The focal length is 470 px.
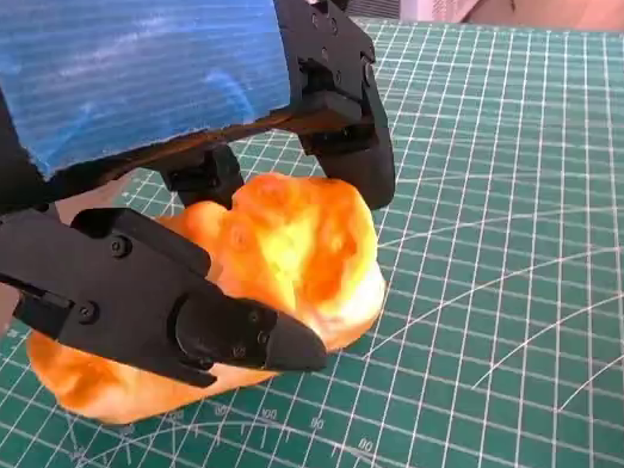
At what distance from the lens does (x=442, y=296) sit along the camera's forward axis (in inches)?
6.67

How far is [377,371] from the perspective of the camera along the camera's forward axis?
0.503ft

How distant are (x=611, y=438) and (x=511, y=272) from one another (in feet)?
0.20

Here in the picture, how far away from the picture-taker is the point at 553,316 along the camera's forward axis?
0.16 metres

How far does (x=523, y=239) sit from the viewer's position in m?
0.18

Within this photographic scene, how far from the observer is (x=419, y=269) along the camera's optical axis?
0.585ft

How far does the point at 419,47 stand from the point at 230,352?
24.4cm

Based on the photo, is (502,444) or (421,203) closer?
(502,444)

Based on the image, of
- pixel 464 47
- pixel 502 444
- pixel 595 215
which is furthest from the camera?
pixel 464 47

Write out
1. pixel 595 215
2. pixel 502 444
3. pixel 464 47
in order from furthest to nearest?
1. pixel 464 47
2. pixel 595 215
3. pixel 502 444

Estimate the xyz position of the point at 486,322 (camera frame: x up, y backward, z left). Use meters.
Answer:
(-0.031, -0.161, -0.060)

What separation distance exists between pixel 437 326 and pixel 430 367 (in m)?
0.02

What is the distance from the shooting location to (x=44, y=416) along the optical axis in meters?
0.15

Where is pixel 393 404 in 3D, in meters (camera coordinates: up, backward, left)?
(-0.053, -0.146, -0.025)

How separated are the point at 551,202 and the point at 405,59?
0.421ft

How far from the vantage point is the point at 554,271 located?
0.17 meters

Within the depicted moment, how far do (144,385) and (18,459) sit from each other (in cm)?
6.6

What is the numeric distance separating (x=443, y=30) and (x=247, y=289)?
0.784 feet

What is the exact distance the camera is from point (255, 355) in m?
0.10

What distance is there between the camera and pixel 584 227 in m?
0.18

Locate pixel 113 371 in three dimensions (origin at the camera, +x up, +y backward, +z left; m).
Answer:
(-0.035, -0.115, 0.050)

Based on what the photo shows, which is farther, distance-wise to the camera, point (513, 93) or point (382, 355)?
point (513, 93)

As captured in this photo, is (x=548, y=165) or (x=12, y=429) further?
(x=548, y=165)
